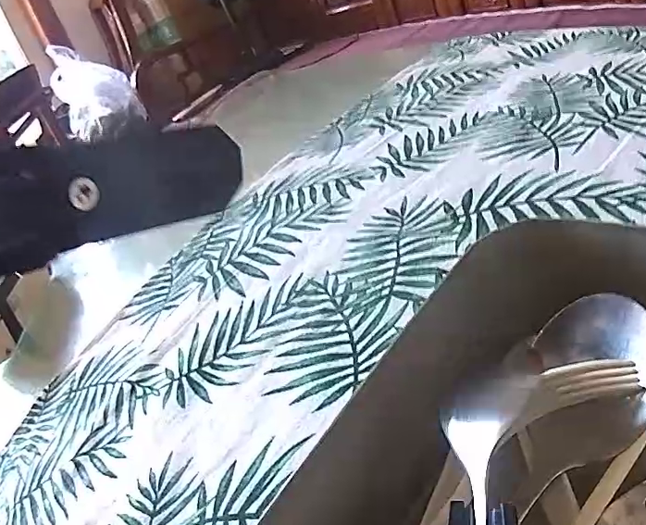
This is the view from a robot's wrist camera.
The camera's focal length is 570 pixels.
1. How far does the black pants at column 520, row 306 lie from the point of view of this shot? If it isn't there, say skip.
skip
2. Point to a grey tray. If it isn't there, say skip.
column 334, row 487
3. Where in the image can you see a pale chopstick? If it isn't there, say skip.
column 635, row 447
